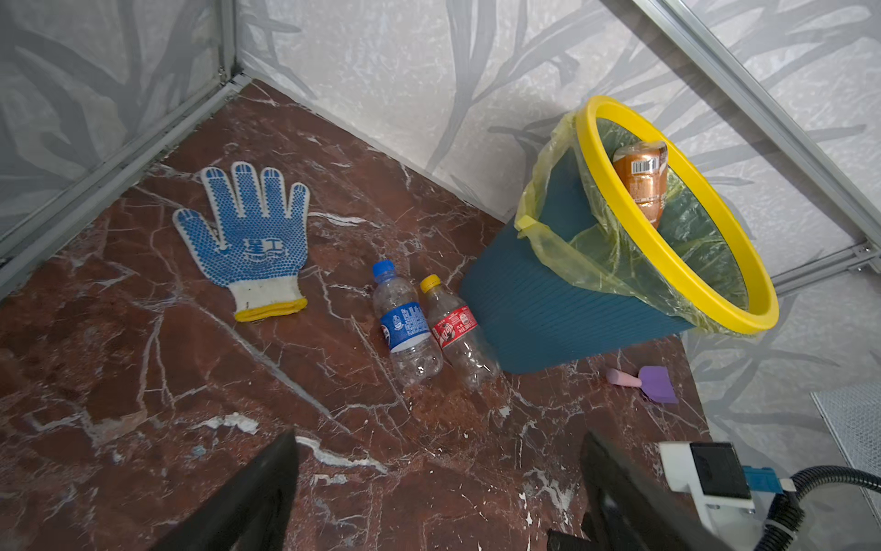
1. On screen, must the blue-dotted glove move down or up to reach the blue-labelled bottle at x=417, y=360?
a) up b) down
b
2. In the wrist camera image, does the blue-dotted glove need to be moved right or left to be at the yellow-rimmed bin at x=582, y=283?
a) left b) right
b
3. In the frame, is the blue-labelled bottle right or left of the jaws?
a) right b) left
b
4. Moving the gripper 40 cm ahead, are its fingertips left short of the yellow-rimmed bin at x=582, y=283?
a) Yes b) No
b
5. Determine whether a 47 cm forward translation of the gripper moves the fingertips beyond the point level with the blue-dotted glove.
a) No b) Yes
b
